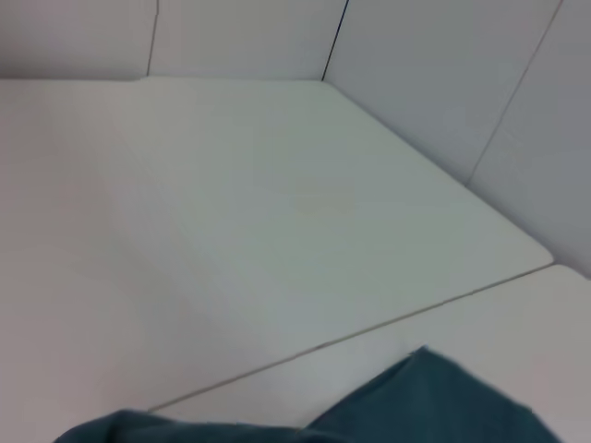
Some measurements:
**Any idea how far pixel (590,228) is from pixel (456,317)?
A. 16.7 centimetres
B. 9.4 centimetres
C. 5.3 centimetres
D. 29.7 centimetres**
D.

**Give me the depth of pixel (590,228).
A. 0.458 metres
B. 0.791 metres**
B.

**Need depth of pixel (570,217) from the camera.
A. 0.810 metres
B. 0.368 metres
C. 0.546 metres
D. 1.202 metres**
A.

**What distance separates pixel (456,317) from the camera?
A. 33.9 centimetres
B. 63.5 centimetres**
B.

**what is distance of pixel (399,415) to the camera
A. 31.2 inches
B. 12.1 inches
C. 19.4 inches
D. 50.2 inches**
C.

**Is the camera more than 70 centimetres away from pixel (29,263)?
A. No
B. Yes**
A.

